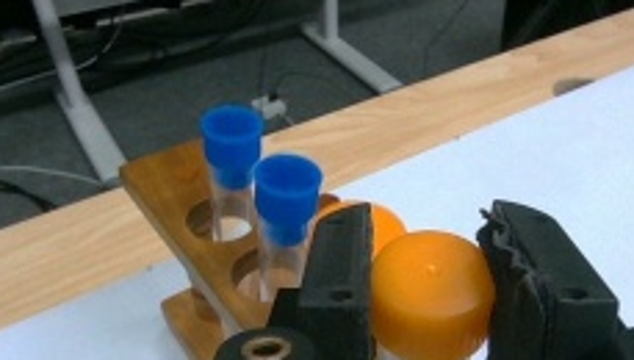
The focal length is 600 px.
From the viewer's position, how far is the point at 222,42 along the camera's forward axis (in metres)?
1.94

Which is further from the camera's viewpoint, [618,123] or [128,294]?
[618,123]

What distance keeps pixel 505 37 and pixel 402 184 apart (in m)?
1.35

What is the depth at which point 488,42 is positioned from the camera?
6.242 ft

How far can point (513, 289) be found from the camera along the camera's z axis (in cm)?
7.8

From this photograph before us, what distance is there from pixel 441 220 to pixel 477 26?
1833 mm

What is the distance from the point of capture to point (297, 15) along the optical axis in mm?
2106

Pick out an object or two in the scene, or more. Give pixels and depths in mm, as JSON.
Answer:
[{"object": "orange-capped tube", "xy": [424, 347], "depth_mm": 81}]

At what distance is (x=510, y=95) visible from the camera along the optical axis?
1.496 feet

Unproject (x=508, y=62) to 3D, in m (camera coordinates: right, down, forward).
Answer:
(0.161, -0.099, 0.501)

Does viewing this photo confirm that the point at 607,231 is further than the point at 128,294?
Yes

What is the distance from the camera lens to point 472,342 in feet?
0.27

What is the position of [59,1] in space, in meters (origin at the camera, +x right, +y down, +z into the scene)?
(-0.597, -0.414, 1.504)

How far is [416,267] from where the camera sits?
0.08 meters

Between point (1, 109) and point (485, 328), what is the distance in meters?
1.81

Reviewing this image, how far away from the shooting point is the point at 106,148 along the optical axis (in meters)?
1.44

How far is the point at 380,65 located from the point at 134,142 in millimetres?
737

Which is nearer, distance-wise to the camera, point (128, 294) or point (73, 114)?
point (128, 294)
